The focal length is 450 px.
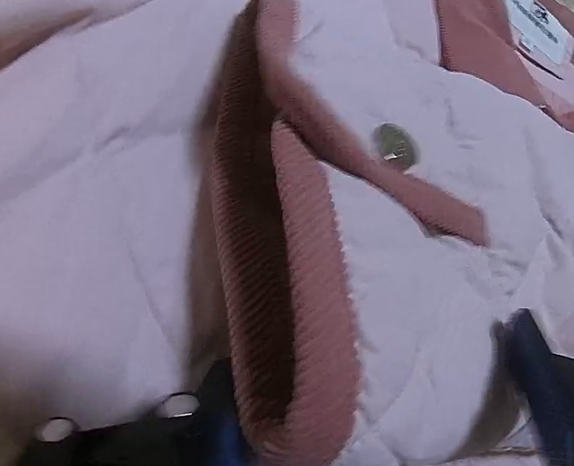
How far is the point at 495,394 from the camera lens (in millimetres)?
99

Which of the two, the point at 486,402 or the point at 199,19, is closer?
the point at 486,402

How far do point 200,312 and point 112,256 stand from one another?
2.8cm

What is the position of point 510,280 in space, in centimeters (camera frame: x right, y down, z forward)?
(7.3, 1.6, 13.2)

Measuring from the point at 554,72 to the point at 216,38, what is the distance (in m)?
0.253

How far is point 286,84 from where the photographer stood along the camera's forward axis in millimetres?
113

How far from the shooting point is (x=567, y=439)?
0.064 meters

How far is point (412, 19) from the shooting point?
0.662 ft

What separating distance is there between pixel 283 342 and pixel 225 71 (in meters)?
0.093

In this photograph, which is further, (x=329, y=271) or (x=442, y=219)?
(x=442, y=219)

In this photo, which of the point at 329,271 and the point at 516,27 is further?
the point at 516,27

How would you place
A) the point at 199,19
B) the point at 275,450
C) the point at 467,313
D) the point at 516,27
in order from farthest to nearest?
the point at 516,27 > the point at 199,19 > the point at 467,313 > the point at 275,450

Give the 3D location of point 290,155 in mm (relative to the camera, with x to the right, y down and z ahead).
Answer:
(1, -18, 102)

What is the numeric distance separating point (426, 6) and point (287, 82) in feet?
0.473

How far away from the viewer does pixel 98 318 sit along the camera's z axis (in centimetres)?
10.6

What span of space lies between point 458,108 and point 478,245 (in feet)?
0.174

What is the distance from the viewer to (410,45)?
0.198 meters

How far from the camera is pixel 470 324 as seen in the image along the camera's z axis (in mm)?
103

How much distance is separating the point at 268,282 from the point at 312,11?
125mm

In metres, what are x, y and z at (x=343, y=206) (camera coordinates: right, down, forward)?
(0.013, -0.006, 0.100)

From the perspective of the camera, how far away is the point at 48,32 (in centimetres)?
11.5

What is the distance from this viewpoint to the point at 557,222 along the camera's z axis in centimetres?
15.9

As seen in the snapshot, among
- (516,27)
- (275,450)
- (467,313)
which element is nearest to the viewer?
(275,450)
